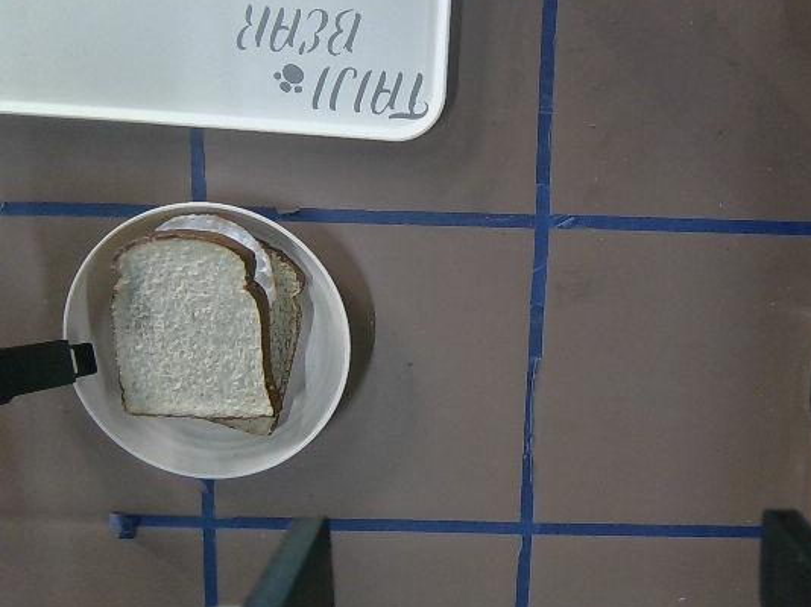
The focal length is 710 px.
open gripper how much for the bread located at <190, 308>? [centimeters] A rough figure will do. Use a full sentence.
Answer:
Edge to edge, the bread located at <190, 308> spans 10 centimeters.
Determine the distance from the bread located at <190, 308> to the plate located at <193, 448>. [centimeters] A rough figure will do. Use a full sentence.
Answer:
The distance separating the bread located at <190, 308> and the plate located at <193, 448> is roughly 12 centimeters.
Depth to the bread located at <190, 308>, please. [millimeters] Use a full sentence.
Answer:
In this image, the depth of the bread located at <190, 308> is roughly 464 millimeters.
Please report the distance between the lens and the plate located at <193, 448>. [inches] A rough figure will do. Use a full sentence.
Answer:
Looking through the camera, the plate located at <193, 448> is about 20 inches away.
